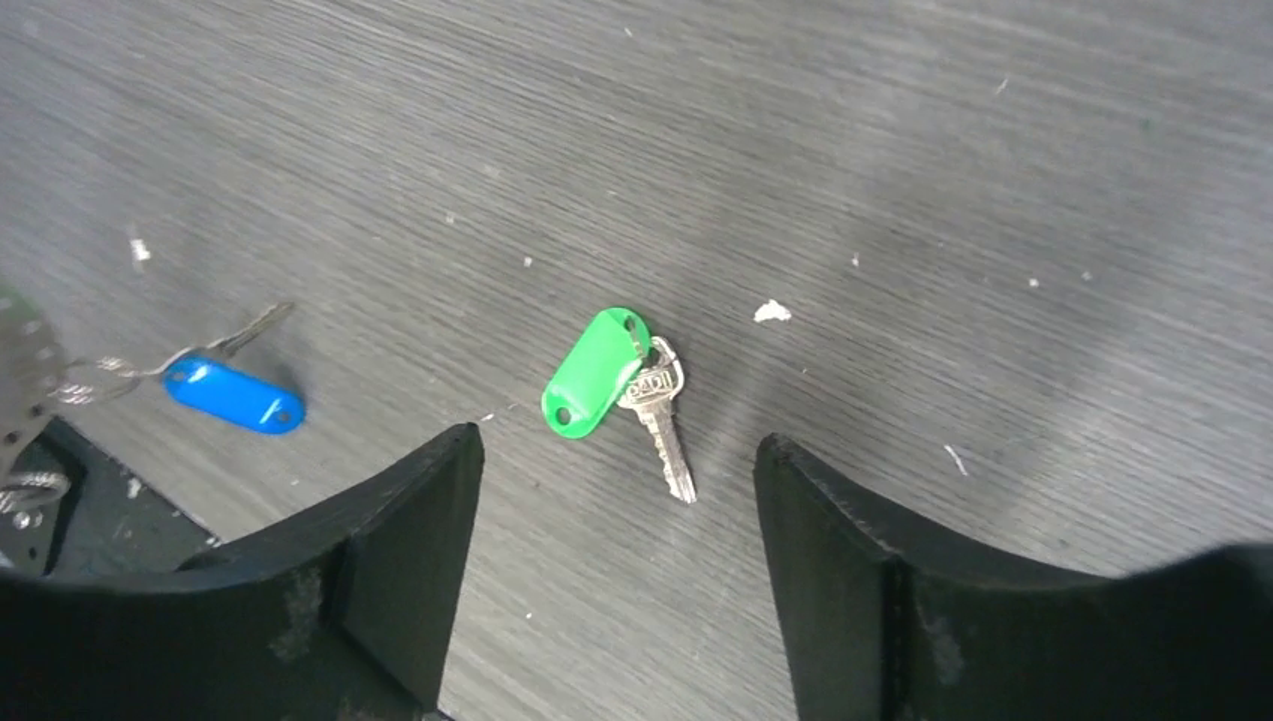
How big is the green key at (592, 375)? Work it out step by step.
True span ~ 4.7 cm
Endpoints: (554, 429), (636, 316)
Span in pixels = sqrt((636 - 554)**2 + (429 - 316)**2) = 140 px
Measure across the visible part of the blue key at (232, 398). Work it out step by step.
True span ~ 1.8 cm
Endpoints: (225, 419), (242, 374)
Span in pixels = sqrt((242 - 225)**2 + (419 - 374)**2) = 48 px
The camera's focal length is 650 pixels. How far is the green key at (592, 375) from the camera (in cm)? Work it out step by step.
Depth = focal length * true span / span in pixels = 650 * 4.7 / 140 = 21.8 cm
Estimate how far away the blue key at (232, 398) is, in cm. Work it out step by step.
Depth = focal length * true span / span in pixels = 650 * 1.8 / 48 = 24.4 cm
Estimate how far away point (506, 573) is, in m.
0.23
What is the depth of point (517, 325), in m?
0.22
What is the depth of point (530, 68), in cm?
21.3
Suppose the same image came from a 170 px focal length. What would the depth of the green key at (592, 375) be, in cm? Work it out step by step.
Depth = focal length * true span / span in pixels = 170 * 4.7 / 140 = 5.7 cm
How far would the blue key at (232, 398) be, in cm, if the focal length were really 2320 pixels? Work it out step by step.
Depth = focal length * true span / span in pixels = 2320 * 1.8 / 48 = 87.0 cm
